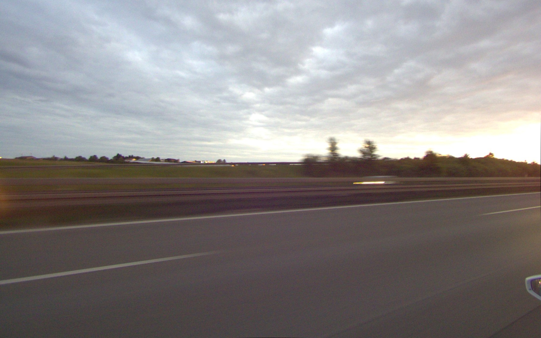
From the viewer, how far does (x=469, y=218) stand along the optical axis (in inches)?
355

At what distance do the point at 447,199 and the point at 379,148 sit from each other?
42.5 meters

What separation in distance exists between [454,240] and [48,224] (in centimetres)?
963

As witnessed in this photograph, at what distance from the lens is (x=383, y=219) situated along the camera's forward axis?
8386 mm

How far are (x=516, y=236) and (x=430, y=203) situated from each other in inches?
258

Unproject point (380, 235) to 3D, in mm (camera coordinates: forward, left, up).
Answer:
(6490, -2523, -1437)

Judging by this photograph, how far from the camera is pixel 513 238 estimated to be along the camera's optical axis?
6.35 meters

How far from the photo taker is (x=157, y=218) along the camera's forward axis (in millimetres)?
8116

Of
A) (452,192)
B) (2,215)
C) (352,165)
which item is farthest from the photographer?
(352,165)

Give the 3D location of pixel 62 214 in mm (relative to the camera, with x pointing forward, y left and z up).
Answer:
(8197, 6212, -1228)

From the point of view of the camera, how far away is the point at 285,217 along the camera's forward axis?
28.5 feet

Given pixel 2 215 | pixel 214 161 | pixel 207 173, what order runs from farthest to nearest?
pixel 214 161
pixel 207 173
pixel 2 215

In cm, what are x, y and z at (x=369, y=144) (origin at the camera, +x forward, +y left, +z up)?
(5507, -1921, 517)

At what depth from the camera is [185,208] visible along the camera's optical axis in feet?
35.4

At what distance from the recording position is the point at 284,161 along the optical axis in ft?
173

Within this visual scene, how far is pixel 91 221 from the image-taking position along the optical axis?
295 inches

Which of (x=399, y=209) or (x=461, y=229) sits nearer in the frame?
(x=461, y=229)

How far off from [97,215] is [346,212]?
808 centimetres

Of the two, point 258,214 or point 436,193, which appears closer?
point 258,214

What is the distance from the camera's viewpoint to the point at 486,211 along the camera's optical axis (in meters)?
10.5

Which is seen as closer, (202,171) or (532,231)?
(532,231)

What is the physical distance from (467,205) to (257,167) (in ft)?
115

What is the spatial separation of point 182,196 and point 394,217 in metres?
6.88
